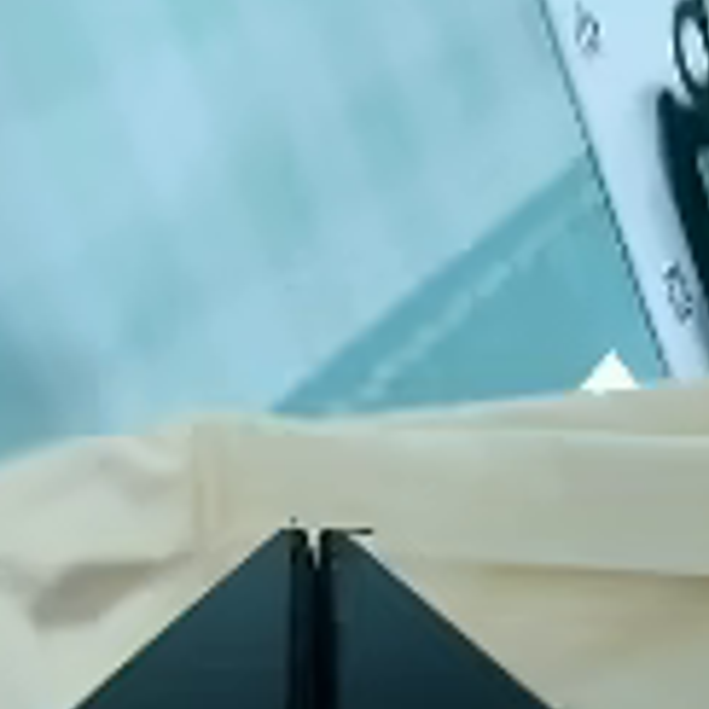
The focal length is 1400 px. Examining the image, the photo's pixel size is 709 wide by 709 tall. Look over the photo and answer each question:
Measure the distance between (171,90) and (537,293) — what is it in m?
0.22

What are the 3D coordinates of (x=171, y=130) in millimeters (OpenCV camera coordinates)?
(-60, -73, 457)

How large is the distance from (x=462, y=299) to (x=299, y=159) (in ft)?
0.35

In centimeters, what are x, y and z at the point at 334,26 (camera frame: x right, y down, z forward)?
(-0.8, -12.4, 52.8)

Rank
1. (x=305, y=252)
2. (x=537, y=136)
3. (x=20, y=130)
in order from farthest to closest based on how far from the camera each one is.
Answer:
(x=537, y=136) → (x=305, y=252) → (x=20, y=130)

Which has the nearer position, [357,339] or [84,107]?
[84,107]

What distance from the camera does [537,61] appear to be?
644 millimetres

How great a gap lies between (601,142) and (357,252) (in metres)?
0.20

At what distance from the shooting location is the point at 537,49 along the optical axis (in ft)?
2.12

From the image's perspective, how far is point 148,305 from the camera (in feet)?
1.45

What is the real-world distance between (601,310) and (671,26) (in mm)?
191

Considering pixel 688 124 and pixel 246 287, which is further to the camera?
pixel 688 124

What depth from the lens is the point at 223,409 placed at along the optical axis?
459mm

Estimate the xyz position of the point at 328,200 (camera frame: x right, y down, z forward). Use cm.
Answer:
(-1.0, -5.7, 51.7)

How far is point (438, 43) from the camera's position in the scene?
582 millimetres

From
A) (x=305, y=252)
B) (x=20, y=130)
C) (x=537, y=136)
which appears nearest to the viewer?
(x=20, y=130)

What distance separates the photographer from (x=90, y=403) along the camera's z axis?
0.42 meters

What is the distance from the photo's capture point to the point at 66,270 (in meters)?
0.42

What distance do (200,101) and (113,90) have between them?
3.9cm

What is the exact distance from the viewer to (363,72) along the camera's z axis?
54.0cm

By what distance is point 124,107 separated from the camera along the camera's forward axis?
441 millimetres

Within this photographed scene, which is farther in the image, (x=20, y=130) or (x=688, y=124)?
(x=688, y=124)
